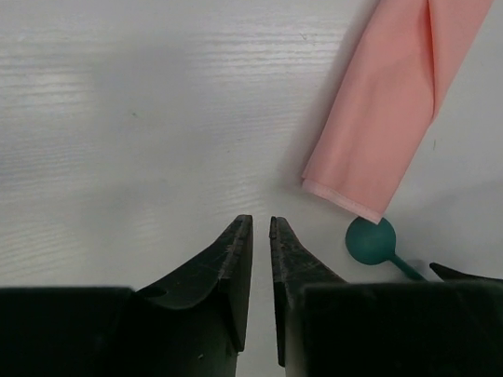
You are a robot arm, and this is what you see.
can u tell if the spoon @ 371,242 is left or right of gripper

right

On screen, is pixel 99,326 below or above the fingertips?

below

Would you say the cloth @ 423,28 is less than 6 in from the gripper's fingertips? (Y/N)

N

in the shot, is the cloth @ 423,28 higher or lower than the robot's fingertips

higher

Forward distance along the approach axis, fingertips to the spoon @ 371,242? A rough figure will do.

roughly 0.07 m

